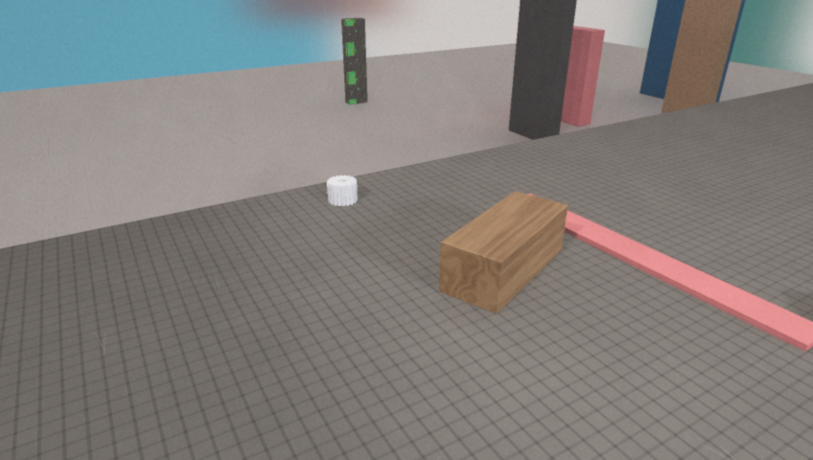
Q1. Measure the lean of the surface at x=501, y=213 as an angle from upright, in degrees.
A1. 90°

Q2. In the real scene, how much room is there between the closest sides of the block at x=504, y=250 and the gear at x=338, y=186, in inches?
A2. 7 inches

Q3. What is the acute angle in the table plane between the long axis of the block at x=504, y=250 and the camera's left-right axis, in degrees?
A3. 53°

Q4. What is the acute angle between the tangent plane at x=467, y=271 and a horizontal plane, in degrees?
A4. 90°

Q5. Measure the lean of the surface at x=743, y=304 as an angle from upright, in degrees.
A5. 90°

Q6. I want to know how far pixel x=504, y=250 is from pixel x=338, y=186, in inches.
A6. 9 inches

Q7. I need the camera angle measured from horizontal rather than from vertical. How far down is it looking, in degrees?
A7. 27°

